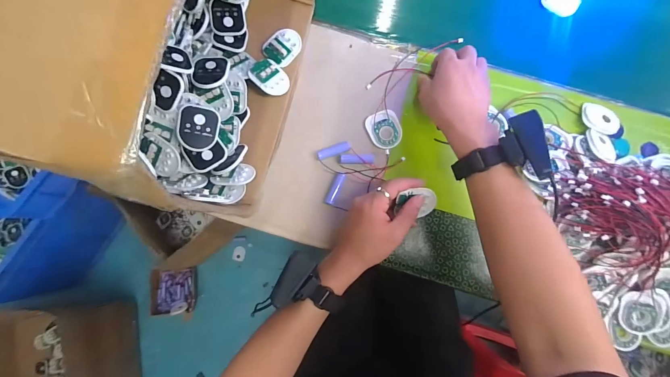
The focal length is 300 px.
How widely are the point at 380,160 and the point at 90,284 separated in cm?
122.8

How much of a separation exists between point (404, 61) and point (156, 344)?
49.66 inches

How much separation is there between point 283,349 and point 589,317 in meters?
0.32

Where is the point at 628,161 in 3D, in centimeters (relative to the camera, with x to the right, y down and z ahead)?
(43.2, -4.0, 44.8)

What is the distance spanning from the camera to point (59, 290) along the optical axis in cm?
106.0

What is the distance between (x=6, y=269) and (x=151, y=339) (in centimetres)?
49.1

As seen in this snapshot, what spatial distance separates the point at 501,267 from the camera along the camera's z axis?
1.071 feet

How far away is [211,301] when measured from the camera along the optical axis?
1161 millimetres

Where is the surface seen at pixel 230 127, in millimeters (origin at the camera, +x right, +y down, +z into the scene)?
(-148, -86, 429)

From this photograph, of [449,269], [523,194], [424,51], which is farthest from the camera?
[424,51]

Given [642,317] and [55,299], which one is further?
[55,299]

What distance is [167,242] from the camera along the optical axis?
42.97 inches

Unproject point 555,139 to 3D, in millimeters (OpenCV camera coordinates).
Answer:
(333, -73, 458)

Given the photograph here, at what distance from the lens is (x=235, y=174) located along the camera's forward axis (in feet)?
1.40

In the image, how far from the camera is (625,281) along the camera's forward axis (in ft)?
1.34

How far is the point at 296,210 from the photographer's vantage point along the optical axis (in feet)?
1.47

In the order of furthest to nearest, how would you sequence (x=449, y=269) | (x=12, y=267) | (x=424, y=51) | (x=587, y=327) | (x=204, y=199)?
(x=12, y=267), (x=424, y=51), (x=449, y=269), (x=204, y=199), (x=587, y=327)

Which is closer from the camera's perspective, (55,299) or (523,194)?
(523,194)

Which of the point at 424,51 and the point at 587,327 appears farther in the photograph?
the point at 424,51

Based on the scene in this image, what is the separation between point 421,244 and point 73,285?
50.85 inches

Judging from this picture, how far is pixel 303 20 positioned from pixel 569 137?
441mm

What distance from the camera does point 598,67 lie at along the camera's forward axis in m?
0.74

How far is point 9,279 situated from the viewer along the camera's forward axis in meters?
0.90
